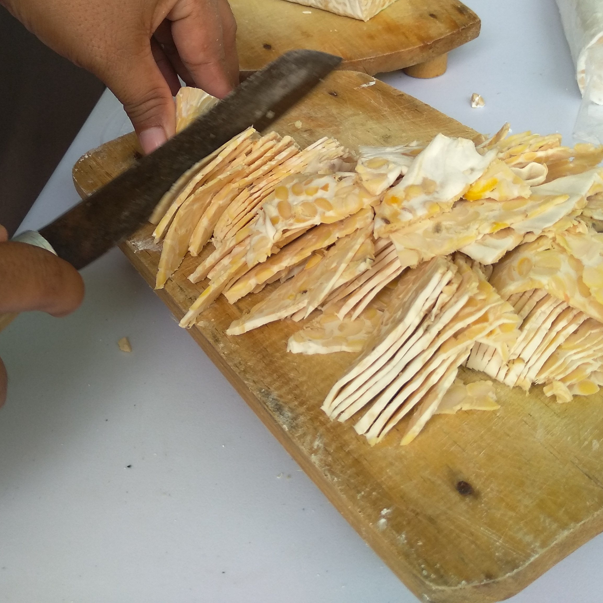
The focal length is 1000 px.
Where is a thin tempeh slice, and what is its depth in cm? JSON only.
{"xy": [415, 351], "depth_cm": 42.5}
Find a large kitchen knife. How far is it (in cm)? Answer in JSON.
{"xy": [172, 164], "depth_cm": 50.6}
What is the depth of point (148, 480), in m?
0.44
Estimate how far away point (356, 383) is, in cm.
42.4
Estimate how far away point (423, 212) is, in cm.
44.8
